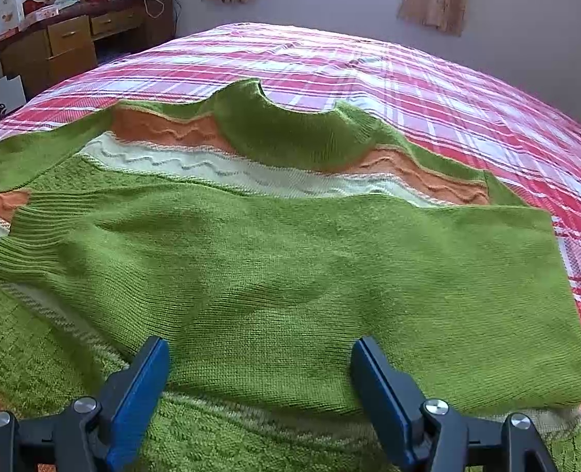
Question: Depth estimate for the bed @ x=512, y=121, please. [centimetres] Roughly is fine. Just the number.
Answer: 44

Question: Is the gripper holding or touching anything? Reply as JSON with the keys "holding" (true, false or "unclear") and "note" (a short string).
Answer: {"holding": false, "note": "The fingers are open with nothing gripped between them; they are over the knitted garment, and whether they touch it is unclear."}

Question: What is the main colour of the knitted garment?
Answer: Green

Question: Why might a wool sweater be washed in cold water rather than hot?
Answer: To keep it from shrinking

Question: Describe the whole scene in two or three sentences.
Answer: A knitted garment with coloured bands lies spread out on a bed with a checked cover, with one part folded across its front. Two gripper fingers reach in from the bottom of the view. A wooden piece of furniture with drawers stands in the background at the upper left, near a plain wall.

